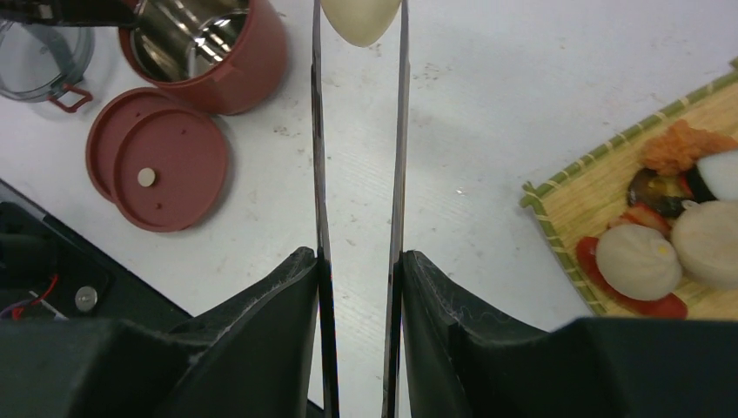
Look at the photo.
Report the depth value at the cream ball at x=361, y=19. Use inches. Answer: 7.4 inches
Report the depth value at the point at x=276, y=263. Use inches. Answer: 15.7 inches
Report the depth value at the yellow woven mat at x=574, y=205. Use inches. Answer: 13.2 inches
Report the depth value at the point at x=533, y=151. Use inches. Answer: 14.1 inches
